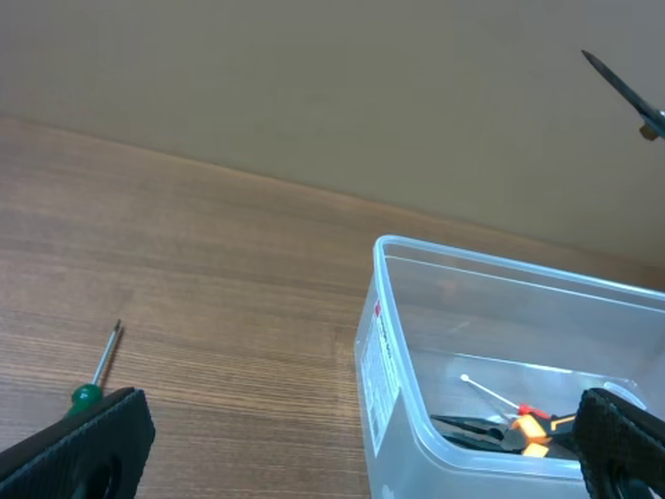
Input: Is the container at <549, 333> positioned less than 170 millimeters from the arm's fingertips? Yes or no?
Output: No
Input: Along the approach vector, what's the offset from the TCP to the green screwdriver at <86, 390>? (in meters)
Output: 0.123 meters
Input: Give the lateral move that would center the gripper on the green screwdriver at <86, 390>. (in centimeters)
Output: Left by 16.0 centimeters
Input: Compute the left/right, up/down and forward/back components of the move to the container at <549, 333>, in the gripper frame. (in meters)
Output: Right by 0.161 meters / down by 0.168 meters / forward by 0.254 meters
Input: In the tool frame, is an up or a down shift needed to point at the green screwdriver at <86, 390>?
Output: Down
